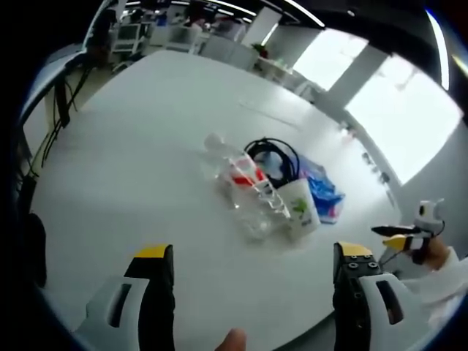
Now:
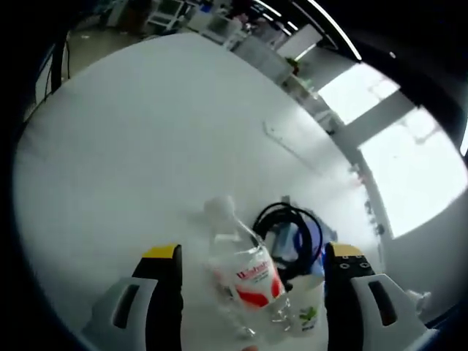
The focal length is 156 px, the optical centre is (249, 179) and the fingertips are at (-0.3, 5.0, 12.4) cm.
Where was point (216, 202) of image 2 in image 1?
[211, 135]
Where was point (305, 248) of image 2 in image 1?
[285, 166]
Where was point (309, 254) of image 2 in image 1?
[290, 170]
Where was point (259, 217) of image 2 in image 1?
[245, 149]
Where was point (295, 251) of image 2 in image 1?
[280, 171]
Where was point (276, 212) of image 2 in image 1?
[257, 143]
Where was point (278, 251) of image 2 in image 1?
[265, 172]
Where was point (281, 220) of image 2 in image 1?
[263, 150]
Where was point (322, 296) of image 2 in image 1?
[309, 192]
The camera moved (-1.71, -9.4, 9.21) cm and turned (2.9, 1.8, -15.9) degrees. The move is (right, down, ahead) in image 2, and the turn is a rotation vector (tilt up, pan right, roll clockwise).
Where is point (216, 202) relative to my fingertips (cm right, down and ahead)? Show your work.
In image 1: (211, 135)
Lens distortion: too large to triangulate
Estimated depth ≈ 15.2 cm
Right of the camera = (x - centre x) × depth / focal length = (216 - 249) × 15.2 / 156 = -3.2 cm
Down from the camera = (y - centre y) × depth / focal length = (202 - 179) × 15.2 / 156 = 2.2 cm
From the fingertips = (right, down, depth) - fingertips = (-3.2, 2.2, 15.2) - (-0.3, 5.0, 12.4) = (-2.9, -2.8, 2.8) cm
Between the fingers? no
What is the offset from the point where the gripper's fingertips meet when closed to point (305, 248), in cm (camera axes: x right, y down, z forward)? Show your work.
In image 1: (285, 166)
Lens distortion: too large to triangulate
Estimated depth ≈ 20.9 cm
Right of the camera ≈ 8.5 cm
Down from the camera ≈ 10.5 cm
From the fingertips = (right, down, depth) - fingertips = (8.5, 10.5, 20.9) - (-0.3, 5.0, 12.4) = (8.8, 5.5, 8.5) cm
Between the fingers? no
